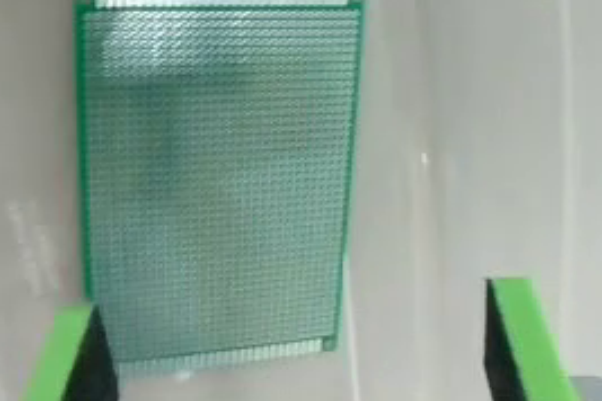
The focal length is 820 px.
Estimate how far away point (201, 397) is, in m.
0.253
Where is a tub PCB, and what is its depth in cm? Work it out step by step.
Location: (219, 170)
Edge pixels: (80, 179), (352, 179)
Size in pixels = 352 - 80 = 272 px
True size ≈ 8.1 cm
Distance = focal length · true size / size in pixels = 820 · 8.1 / 272 = 24.4 cm
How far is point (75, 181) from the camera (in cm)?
22.2
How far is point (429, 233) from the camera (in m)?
0.261
